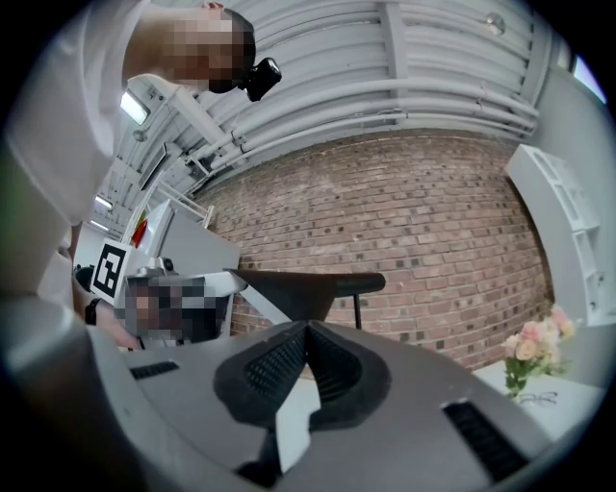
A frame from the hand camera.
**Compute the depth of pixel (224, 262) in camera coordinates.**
80.5 cm.

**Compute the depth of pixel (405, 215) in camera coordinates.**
72.3 cm.

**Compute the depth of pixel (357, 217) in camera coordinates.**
82.1 cm.

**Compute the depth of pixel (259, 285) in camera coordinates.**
15.6 cm.

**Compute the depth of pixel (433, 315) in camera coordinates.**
50.7 cm.

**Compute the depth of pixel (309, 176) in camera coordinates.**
108.9 cm.

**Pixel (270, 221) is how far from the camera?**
103.9 cm.

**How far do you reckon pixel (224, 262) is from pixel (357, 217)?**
83.4 cm.

